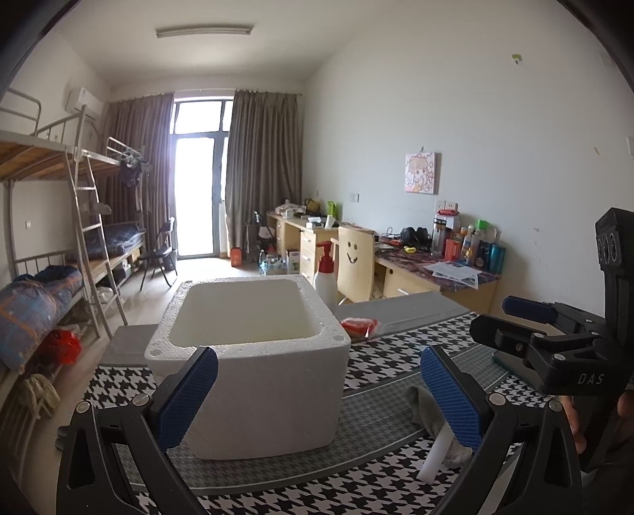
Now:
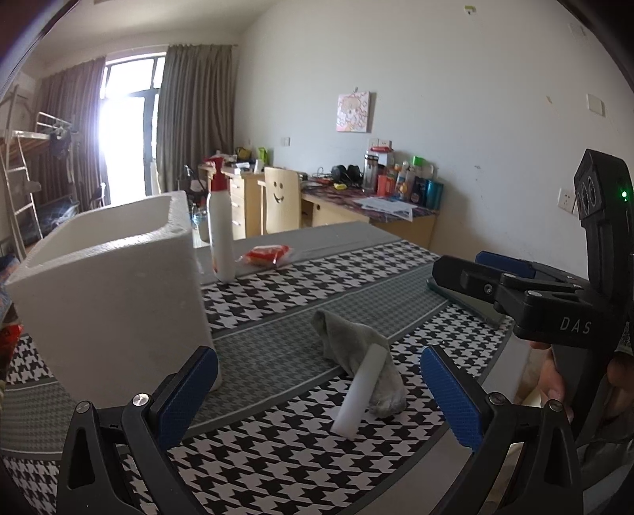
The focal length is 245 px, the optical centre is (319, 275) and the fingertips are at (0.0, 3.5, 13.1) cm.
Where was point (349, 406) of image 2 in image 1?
[431, 460]
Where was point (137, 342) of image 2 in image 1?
[284, 415]
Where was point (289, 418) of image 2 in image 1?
[385, 468]
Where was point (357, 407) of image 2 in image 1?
[436, 460]
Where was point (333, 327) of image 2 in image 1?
[423, 400]
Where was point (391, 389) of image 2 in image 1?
[462, 447]
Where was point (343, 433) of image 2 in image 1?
[424, 479]
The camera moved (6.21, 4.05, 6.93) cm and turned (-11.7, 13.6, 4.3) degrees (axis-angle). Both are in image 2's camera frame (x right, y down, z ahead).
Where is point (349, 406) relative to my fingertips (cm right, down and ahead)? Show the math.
In image 1: (431, 460)
Lens distortion: too large to triangulate
Depth by eye ≈ 19.5 cm
Right of the camera ≈ 2.7 cm
Down from the camera ≈ 11.7 cm
Offset = (right, down, depth) - fingertips = (2.7, 11.7, 19.5) - (0.0, 3.5, 13.1) = (2.7, 8.2, 6.4) cm
Between the fingers? no
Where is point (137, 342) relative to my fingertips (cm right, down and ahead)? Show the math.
In image 1: (284, 415)
Lens distortion: too large to triangulate
Depth by eye ≈ 14.0 cm
Right of the camera ≈ -13.5 cm
Down from the camera ≈ 5.0 cm
Offset = (right, down, depth) - fingertips = (-13.5, 5.0, 14.0) - (0.0, 3.5, 13.1) = (-13.5, 1.5, 0.9) cm
Between the fingers? no
